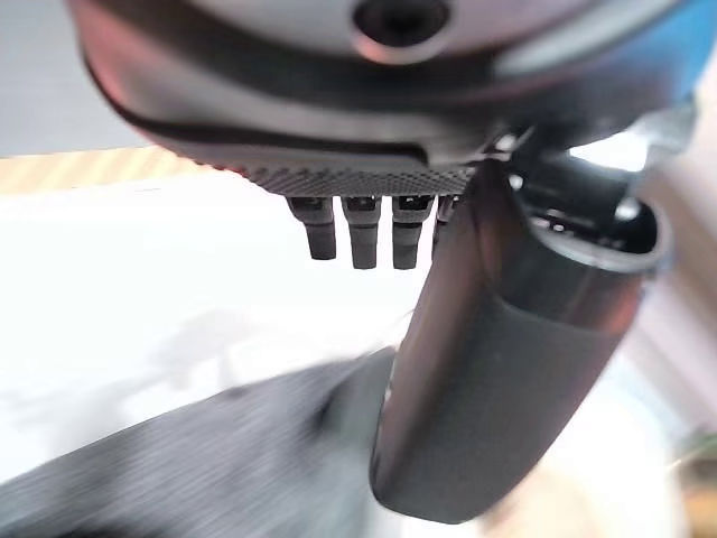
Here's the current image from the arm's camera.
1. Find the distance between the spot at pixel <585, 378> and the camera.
6.1 cm
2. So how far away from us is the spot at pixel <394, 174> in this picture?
7.7 cm
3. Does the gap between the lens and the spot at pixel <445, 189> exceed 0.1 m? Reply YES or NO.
NO
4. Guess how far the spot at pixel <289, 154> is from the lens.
6.8 cm
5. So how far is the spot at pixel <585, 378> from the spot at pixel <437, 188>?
5.1 cm
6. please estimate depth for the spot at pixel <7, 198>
52.7 cm
